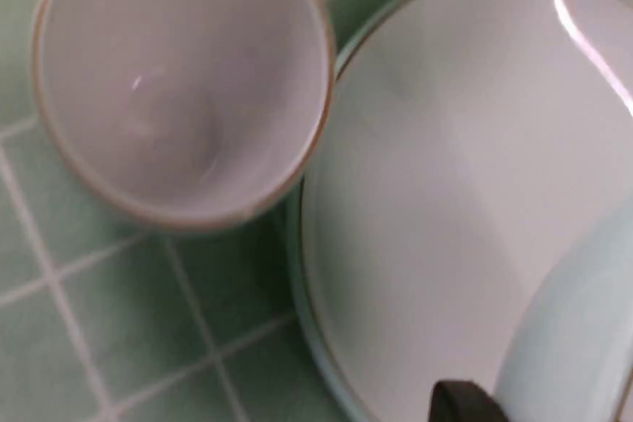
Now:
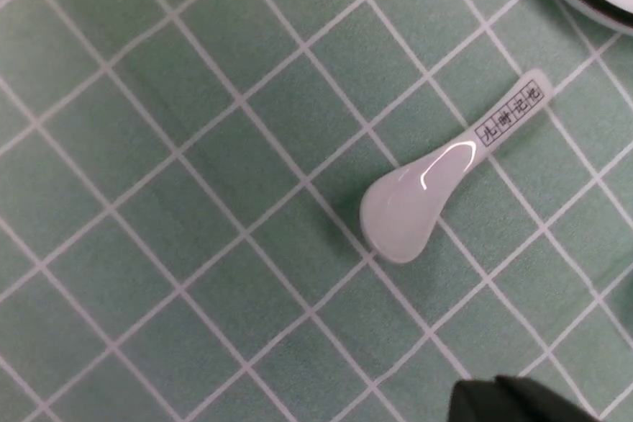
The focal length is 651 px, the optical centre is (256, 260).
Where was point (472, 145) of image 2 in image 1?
out of view
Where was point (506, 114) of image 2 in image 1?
out of view
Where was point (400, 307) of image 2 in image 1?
out of view
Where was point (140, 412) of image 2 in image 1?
out of view
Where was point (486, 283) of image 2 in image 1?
out of view
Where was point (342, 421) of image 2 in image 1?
out of view
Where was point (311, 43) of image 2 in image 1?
out of view
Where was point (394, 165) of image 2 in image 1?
out of view
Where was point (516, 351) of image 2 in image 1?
out of view
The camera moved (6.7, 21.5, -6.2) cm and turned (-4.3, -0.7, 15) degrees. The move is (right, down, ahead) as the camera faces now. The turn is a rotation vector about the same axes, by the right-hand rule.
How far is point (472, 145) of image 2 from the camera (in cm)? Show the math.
In image 1: out of view, so can't triangulate
Depth by eye ~ 31.5 cm
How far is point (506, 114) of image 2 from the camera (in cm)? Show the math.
In image 1: out of view, so can't triangulate
Depth by eye ~ 31.7 cm
